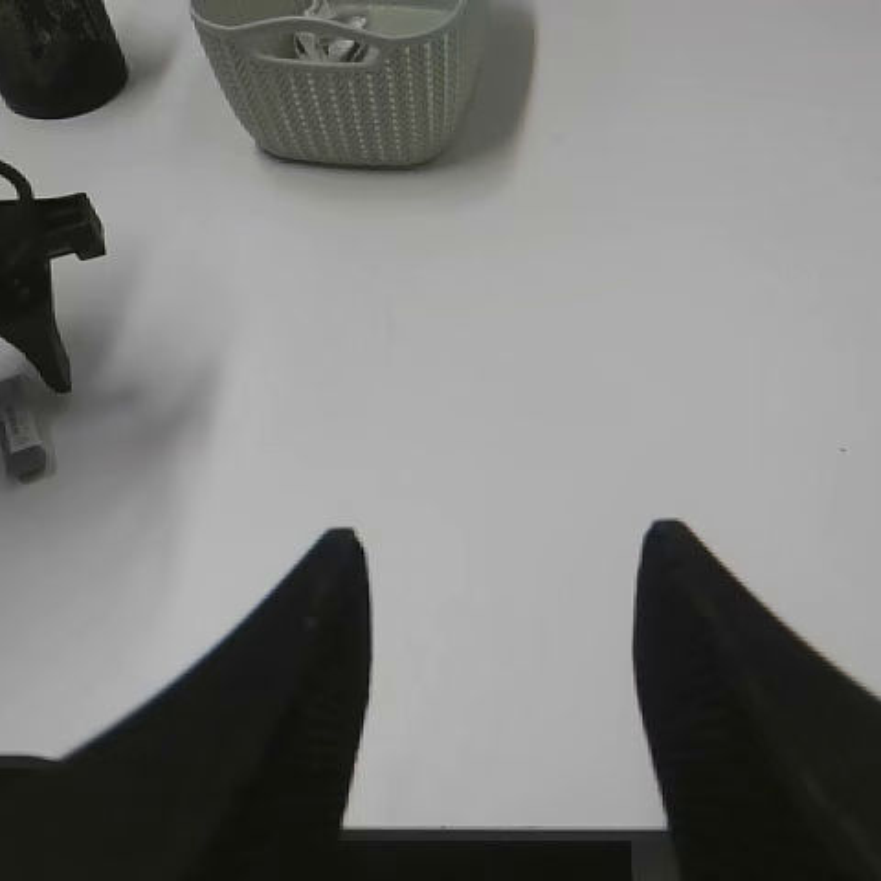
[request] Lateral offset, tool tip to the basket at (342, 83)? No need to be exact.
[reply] 79 millimetres to the left.
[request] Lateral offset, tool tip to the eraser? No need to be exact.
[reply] 213 millimetres to the left.
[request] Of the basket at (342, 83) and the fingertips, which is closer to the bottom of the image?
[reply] The fingertips.
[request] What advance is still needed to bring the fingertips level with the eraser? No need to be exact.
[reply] 266 millimetres.
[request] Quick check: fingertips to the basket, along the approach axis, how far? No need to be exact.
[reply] 400 millimetres.
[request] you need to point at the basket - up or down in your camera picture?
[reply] Up.
